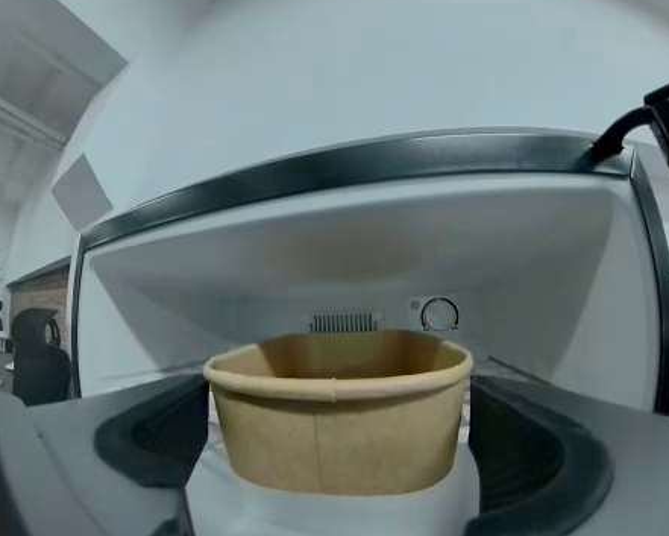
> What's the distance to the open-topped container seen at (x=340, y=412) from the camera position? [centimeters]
Roughly 5.5 cm.
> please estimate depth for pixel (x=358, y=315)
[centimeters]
Roughly 27.9 cm.
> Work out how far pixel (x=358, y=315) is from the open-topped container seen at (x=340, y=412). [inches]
Roughly 8.9 in.
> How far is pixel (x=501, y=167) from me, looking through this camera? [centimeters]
Roughly 7.7 cm.
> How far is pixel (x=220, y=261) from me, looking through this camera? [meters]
Roughly 0.155 m.
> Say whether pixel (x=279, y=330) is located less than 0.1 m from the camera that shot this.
No.
